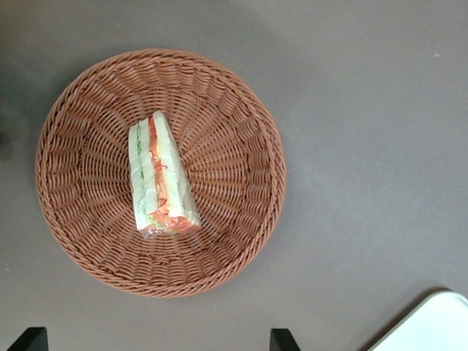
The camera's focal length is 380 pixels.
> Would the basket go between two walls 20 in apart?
Yes.
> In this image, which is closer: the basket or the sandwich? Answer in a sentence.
Looking at the basket and the sandwich, the camera sits closer to the sandwich.
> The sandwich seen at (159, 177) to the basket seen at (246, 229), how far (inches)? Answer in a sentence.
Measured in 3D, the distance from the sandwich to the basket is 5.4 in.
